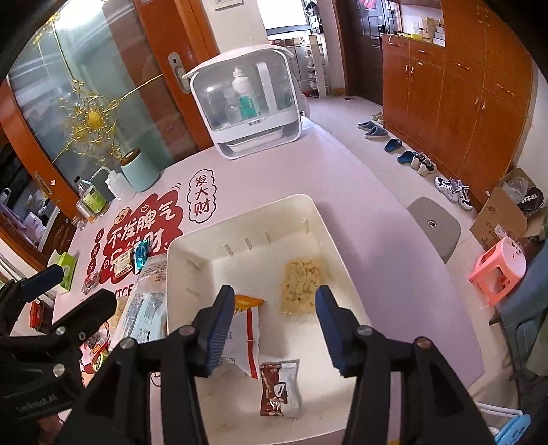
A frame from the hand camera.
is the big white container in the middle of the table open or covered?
it's open at the top, with no lid on it.
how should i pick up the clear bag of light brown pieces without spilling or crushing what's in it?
pinch the loose plastic gently near the top and lift it slowly, without squeezing the pieces inside.
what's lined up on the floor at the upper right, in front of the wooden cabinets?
several pairs of shoes
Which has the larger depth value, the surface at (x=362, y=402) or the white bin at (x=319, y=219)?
The white bin at (x=319, y=219)
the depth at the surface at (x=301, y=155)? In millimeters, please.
524 mm
